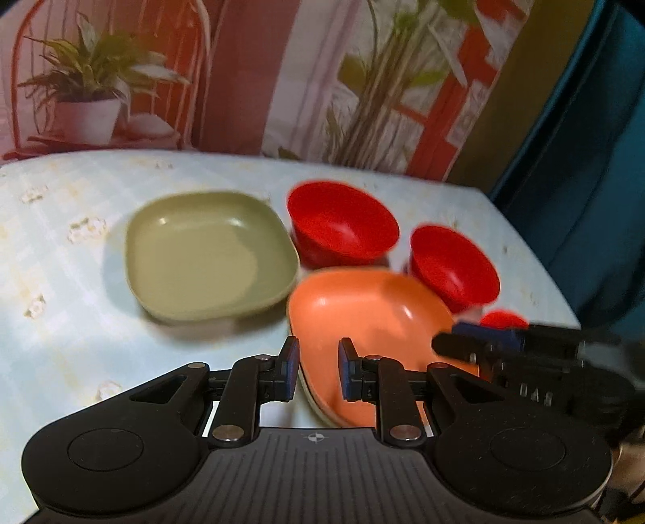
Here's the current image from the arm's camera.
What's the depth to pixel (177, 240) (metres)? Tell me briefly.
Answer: Pixel (177, 240) appears at a camera distance of 0.250 m.
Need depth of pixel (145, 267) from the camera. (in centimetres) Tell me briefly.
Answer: Pixel (145, 267) sits 21.9 cm from the camera.
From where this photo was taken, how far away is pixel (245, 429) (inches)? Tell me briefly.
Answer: Pixel (245, 429) sits 2.4 in from the camera.
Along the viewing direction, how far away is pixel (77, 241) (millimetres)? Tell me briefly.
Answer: The distance between the lens and pixel (77, 241) is 223 mm.
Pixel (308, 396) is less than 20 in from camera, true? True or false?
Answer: True
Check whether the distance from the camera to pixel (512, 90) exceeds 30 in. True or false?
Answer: False
